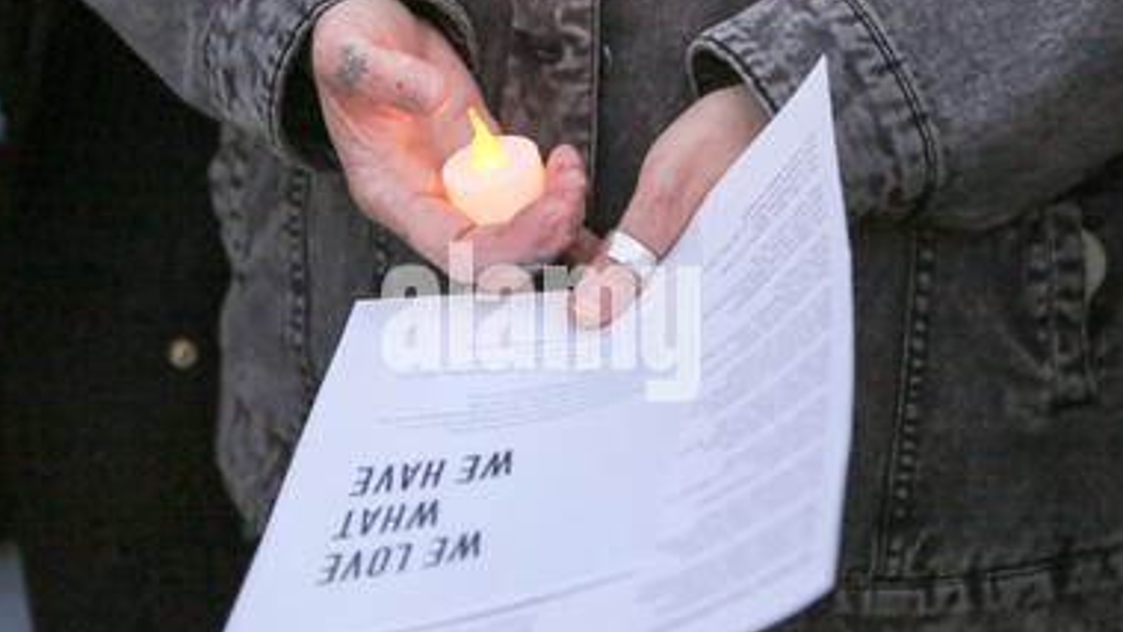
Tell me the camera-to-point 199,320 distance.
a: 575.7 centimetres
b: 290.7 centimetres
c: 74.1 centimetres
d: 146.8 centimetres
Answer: d
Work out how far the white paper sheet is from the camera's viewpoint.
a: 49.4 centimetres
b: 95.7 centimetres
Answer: b
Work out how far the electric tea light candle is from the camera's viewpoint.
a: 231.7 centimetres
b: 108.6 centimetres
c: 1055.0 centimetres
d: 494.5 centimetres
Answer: b
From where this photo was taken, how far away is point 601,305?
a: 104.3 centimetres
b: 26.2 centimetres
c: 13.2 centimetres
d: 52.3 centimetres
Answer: a
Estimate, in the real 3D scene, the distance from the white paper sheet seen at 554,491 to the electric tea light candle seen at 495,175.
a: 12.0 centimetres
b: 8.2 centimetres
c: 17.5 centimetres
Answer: c
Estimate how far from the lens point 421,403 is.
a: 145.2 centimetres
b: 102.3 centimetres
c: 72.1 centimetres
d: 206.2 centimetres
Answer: b
